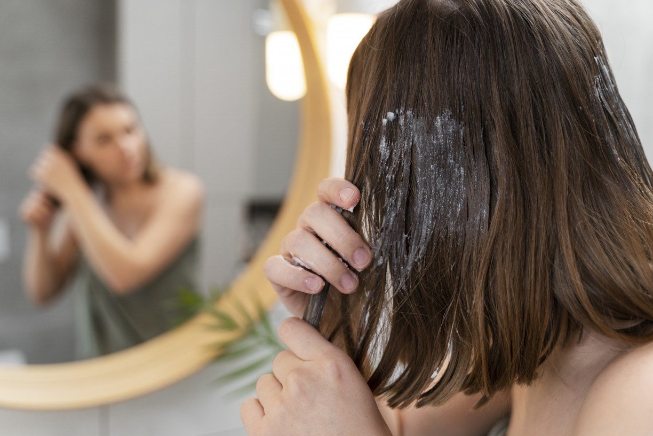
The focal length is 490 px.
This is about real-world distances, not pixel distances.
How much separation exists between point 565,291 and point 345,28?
0.68 metres

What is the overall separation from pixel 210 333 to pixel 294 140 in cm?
37

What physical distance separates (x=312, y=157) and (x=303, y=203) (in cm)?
9

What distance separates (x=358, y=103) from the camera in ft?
1.38

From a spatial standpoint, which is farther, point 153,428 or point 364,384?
point 153,428

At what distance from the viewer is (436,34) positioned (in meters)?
0.37

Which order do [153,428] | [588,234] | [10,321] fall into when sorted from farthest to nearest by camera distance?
[153,428]
[10,321]
[588,234]

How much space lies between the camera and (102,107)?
0.73 meters

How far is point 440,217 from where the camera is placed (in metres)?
0.39

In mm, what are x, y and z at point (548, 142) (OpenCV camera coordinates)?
(164, -55, 365)

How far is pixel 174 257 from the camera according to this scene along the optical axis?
826 millimetres

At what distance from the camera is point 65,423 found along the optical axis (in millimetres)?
781

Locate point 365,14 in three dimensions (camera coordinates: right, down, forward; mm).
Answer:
(72, -378, 920)

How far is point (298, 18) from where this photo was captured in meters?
0.88

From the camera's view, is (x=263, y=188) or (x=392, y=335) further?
(x=263, y=188)

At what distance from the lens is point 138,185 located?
775 millimetres

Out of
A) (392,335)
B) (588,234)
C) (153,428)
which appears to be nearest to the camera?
(588,234)

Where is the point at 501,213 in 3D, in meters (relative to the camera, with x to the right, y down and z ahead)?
(0.13, 0.00, 0.37)

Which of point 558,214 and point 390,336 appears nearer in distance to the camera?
point 558,214

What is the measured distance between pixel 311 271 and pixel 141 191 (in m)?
0.45

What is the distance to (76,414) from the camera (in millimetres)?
784

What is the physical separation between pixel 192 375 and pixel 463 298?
0.62 meters

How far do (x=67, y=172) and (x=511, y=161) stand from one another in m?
0.62
